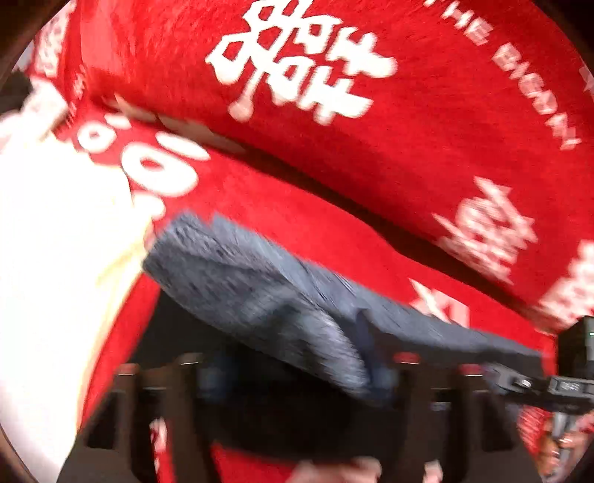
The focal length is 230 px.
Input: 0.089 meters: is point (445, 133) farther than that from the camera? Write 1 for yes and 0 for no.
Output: 1
